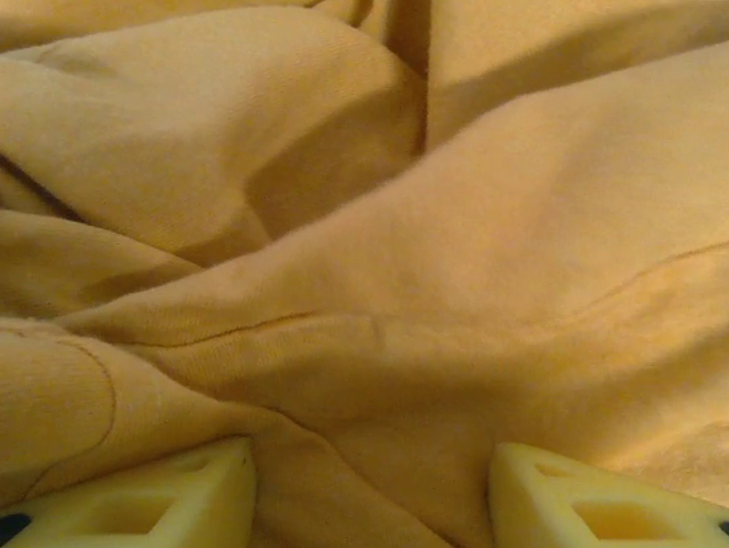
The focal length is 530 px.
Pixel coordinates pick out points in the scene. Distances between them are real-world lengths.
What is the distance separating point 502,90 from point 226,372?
0.230 ft

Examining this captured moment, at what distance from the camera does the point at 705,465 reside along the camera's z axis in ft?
0.297

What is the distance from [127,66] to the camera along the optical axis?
0.303ft

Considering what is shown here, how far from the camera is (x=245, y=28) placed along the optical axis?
95 mm

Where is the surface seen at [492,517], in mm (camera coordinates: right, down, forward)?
(23, 43, 92)

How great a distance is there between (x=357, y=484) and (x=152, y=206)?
0.059 metres

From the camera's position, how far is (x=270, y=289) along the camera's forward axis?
8.4 cm

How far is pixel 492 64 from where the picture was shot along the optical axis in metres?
0.095

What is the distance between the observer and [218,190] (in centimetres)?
9.2

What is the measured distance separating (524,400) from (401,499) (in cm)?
2.8

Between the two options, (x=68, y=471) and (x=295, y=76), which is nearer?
(x=68, y=471)

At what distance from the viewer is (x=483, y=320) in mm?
88

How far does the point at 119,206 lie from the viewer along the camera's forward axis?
0.291ft

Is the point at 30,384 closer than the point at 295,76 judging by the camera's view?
Yes

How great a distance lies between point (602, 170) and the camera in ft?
0.284

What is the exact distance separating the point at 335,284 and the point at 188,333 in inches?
0.96

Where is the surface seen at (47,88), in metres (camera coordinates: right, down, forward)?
(-0.054, -0.032, 0.089)

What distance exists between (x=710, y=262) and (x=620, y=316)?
0.018m

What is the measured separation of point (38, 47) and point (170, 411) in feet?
0.228

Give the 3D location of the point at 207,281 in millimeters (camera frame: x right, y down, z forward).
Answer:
(-25, 1, 83)

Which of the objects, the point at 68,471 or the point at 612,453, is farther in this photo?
the point at 612,453
